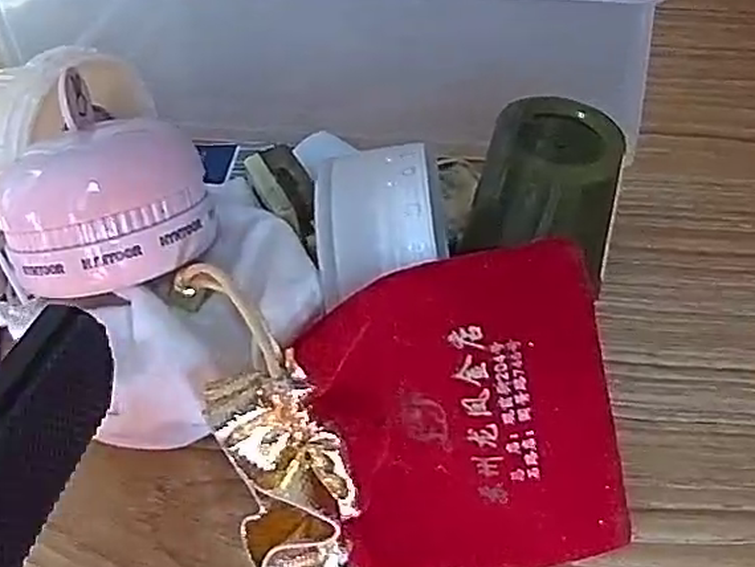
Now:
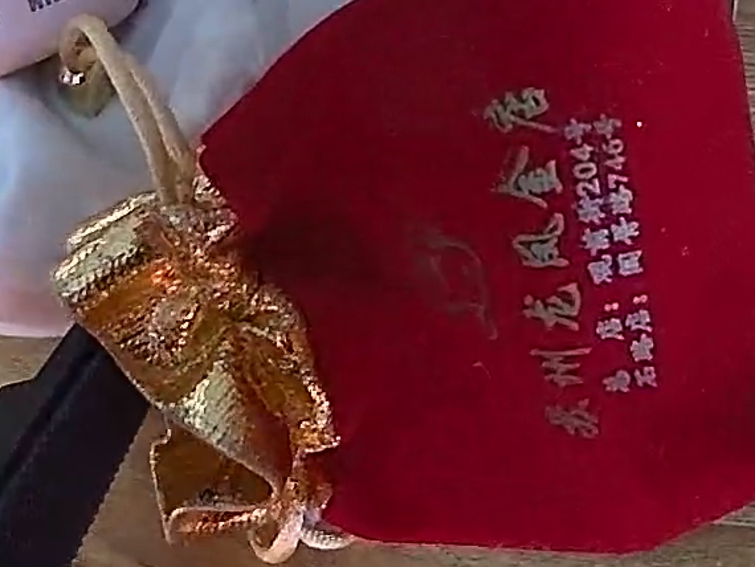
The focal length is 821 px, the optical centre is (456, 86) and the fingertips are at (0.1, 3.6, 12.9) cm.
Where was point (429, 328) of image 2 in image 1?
[414, 448]
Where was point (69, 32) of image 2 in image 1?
[186, 262]
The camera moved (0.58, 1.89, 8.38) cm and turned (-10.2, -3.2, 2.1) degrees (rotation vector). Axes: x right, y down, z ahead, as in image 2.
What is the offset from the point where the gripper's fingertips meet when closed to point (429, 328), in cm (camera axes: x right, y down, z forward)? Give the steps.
Same point in image 1: (414, 448)
Lens distortion: too large to triangulate
Depth by eye ≈ 9.3 cm
Right of the camera = (x - centre x) * depth / focal length = (429 - 456) * 9.3 / 821 = -0.3 cm
Down from the camera = (y - centre y) * depth / focal length = (328 - 86) * 9.3 / 821 = 2.7 cm
From the fingertips = (right, down, depth) - fingertips = (-0.3, 2.7, 9.3) - (0.1, 3.6, 12.9) = (-0.4, -0.9, -3.6) cm
Is that point where the fingertips would close? maybe
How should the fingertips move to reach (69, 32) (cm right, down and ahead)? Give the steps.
Same point in image 1: (186, 262)
Lens distortion: noticeable, but triangulation still works here
With the camera's turn undone = (186, 262) rotated by (10.2, 3.2, -2.1) degrees = (245, 120)
Disparity in x = 245 - 69 = 176 px
Pixels from centre = 245 - 456 = -211 px
Depth = (focal length * move right - pixels from centre * move ahead) / disparity = (821 * 0.58 - (-211) * 8.38) / 176 = (476.18 - (-1768.18)) / 176 = 2244.36 / 176 = 12.8 cm
Right of the camera ≈ -6.6 cm
Down from the camera ≈ -0.9 cm
From the fingertips = (right, down, depth) - fingertips = (-6.6, -0.9, 12.8) - (0.1, 3.6, 12.9) = (-6.7, -4.5, -0.1) cm
Is that point where the fingertips would close? no
